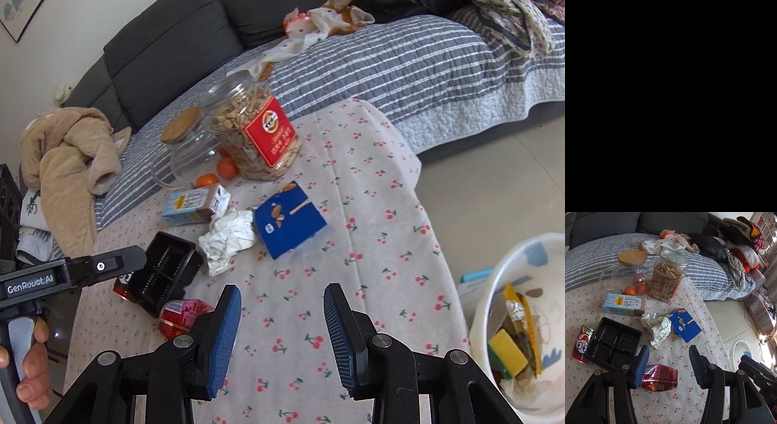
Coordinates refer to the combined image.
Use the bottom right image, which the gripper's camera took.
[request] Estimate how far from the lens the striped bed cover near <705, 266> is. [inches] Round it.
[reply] 19 in, roughly.
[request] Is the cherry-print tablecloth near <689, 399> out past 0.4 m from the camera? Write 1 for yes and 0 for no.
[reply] 0
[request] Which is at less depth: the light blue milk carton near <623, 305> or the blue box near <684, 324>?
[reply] The light blue milk carton is closer to the camera.
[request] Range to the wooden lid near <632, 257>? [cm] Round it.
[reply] That's 22 cm.
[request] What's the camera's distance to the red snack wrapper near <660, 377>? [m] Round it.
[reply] Looks like 0.18 m.
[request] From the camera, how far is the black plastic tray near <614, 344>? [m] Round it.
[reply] I'd estimate 0.21 m.
